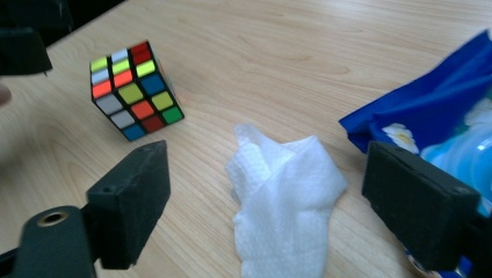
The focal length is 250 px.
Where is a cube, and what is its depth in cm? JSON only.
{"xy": [130, 89], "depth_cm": 19.6}
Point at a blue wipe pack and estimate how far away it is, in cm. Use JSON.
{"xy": [418, 109], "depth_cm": 14.4}
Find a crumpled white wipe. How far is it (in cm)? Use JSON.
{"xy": [284, 196], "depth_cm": 14.8}
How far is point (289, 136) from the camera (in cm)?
20.3
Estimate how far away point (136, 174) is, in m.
0.070
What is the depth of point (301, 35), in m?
0.280
